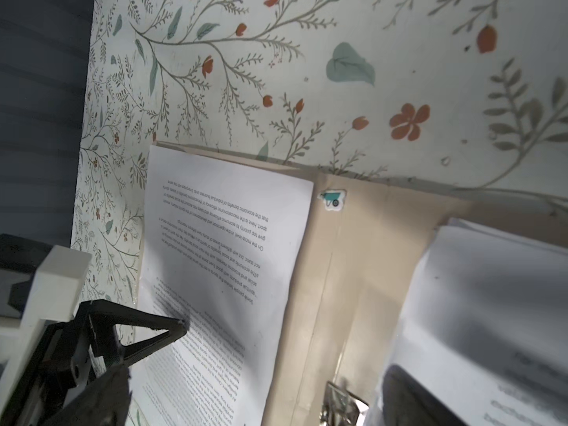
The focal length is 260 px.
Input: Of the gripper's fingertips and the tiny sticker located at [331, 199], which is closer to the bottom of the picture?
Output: The gripper's fingertips are closer to the bottom edge than the tiny sticker located at [331, 199].
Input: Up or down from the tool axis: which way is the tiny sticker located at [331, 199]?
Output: To aim directly at the tiny sticker located at [331, 199], the end effector must shift, in its own frame, up.
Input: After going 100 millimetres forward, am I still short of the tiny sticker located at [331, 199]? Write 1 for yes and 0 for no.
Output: 0
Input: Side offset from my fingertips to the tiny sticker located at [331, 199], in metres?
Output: The TCP must translate sideways to align with the tiny sticker located at [331, 199], by 0.045 metres to the right.
